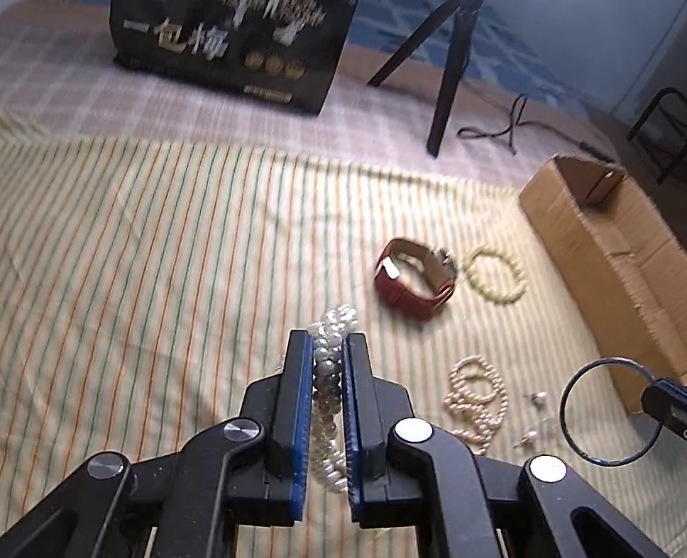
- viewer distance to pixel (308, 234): 316 mm
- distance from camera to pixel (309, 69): 370 mm
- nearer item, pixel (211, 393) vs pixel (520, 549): pixel (520, 549)
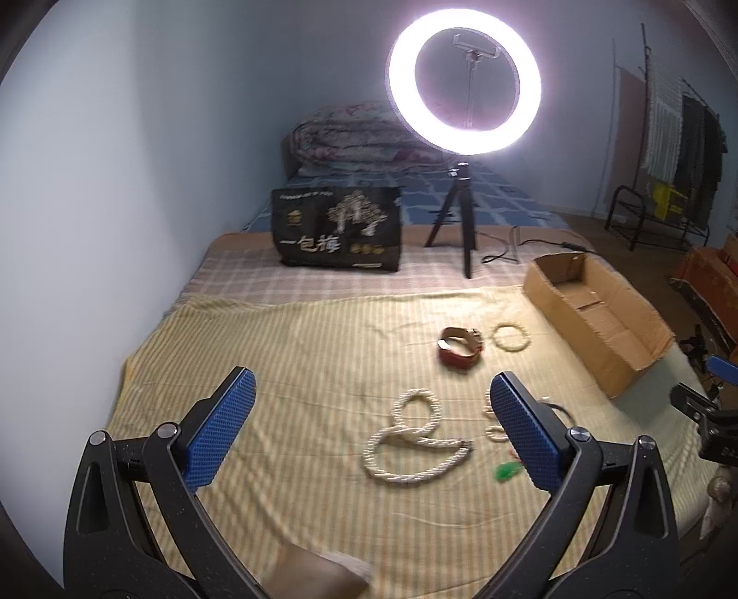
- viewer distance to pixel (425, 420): 274 mm
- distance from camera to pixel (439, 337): 371 mm
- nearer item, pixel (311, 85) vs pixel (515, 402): pixel (515, 402)
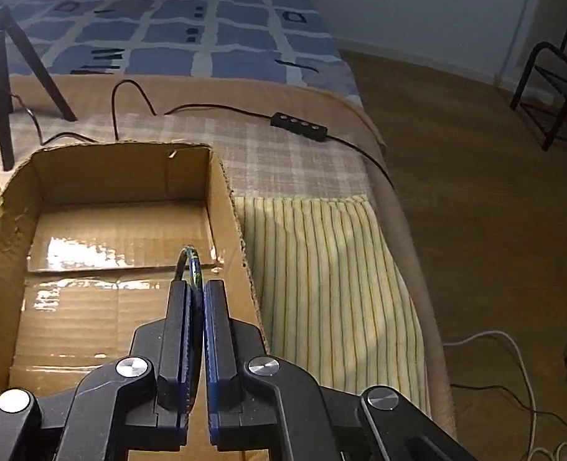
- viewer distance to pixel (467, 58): 1597 mm
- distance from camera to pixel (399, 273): 324 mm
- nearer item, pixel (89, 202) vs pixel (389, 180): pixel (89, 202)
